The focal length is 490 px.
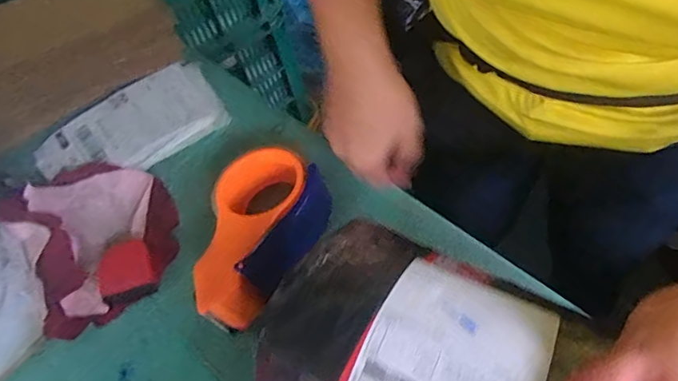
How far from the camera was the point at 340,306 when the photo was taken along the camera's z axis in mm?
303

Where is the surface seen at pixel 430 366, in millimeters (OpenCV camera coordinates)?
(52, 96, 272)

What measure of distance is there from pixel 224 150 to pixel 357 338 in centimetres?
32.0

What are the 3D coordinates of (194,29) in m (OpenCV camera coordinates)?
(-0.219, -0.254, 0.784)

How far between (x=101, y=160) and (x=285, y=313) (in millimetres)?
339

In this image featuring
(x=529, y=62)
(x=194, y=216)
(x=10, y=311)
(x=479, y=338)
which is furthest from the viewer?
(x=194, y=216)

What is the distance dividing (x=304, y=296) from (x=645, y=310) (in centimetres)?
19.9

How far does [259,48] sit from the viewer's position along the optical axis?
0.879m

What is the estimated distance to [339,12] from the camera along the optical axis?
344mm

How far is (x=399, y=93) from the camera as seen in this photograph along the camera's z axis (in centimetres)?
37.4

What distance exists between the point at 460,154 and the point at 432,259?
0.680ft

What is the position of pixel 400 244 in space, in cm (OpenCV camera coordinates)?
(4.6, 3.7, 34.9)

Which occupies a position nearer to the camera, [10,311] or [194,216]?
[10,311]

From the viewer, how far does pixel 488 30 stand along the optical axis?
0.987 ft

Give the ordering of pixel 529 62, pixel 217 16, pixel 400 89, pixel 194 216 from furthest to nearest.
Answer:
pixel 217 16, pixel 194 216, pixel 400 89, pixel 529 62

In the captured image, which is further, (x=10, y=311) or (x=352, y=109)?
(x=10, y=311)

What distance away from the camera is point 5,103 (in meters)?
0.574

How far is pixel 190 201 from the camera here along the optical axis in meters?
0.526

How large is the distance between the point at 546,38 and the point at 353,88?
14.9 cm

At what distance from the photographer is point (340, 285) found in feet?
1.032

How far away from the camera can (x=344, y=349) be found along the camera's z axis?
0.292 m

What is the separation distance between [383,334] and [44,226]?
1.103ft

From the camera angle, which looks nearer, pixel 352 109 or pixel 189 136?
pixel 352 109
